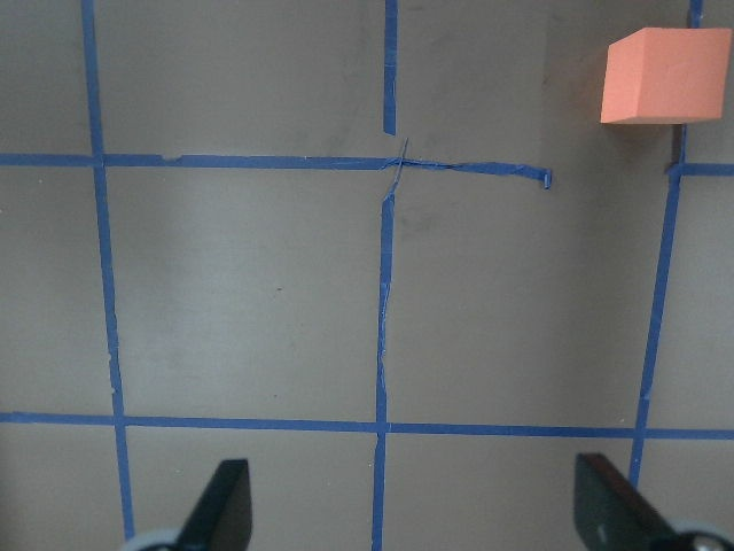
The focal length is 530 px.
point 267,268 distance from lens: 0.459 m
depth to point 278,153: 0.440 m
point 203,530 camera range: 0.111 m
depth to point 291,156: 0.440 m
camera depth of point 523,54: 0.422 m
camera proximity point 132,498 vs point 248,25: Point 248,25
Distance (point 203,530, point 248,25): 0.405 m
